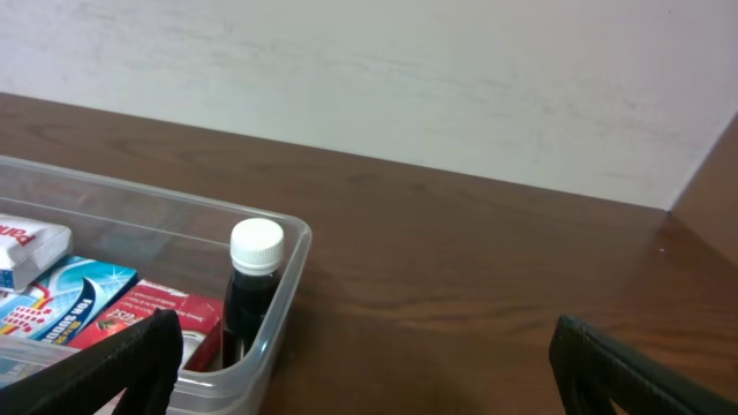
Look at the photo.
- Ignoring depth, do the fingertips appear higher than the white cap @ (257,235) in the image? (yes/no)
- No.
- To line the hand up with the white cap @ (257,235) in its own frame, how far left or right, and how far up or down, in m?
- Left 0.060 metres, down 0.030 metres.
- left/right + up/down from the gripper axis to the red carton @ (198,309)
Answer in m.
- Left 0.111 metres, down 0.094 metres.
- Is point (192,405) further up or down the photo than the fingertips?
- Down.
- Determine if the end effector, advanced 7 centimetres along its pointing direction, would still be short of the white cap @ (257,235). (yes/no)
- Yes.
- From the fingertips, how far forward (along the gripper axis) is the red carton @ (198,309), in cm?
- 12.4 centimetres.
